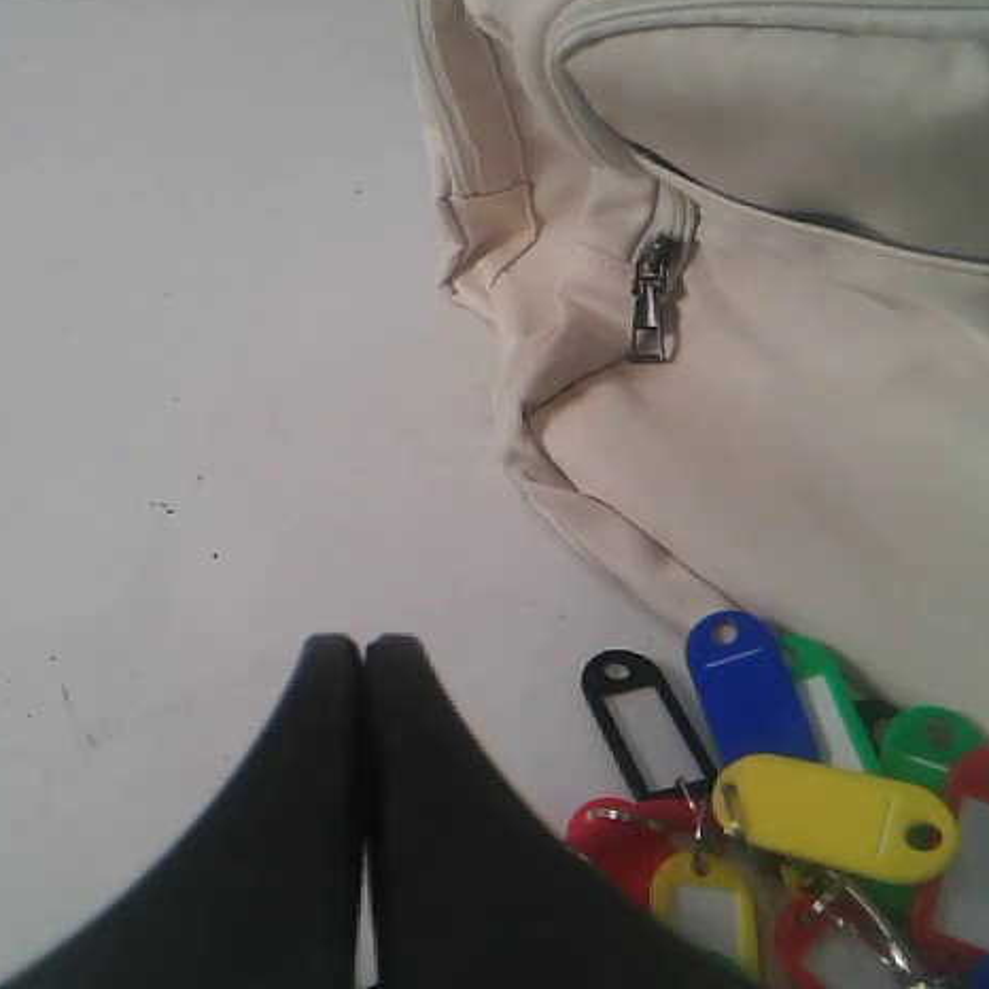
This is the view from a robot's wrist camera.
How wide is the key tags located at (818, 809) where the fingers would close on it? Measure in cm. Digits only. 2.1
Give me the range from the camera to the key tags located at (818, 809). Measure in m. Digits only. 0.220
